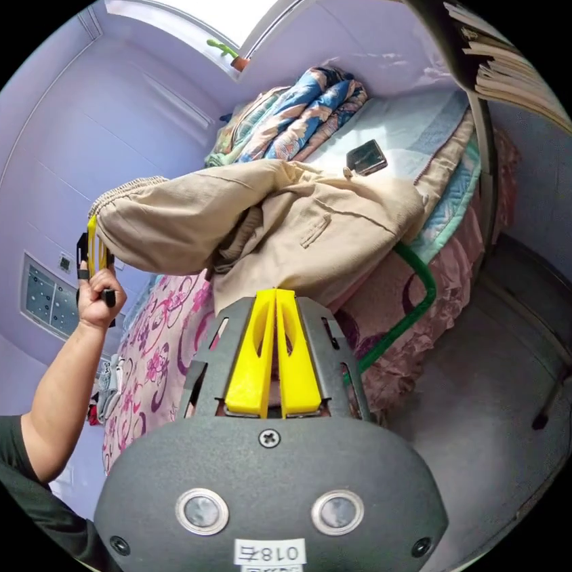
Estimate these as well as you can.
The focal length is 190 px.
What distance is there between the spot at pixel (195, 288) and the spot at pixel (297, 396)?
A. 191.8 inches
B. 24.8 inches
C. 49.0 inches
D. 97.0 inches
B
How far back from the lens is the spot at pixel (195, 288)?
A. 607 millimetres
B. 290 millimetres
A
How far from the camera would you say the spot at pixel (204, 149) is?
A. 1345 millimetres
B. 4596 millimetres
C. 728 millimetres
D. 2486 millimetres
A
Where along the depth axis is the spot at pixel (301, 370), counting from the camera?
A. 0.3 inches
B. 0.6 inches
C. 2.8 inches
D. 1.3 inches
C
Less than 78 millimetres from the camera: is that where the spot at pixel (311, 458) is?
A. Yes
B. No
A
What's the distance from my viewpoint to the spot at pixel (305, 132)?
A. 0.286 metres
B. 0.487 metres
B
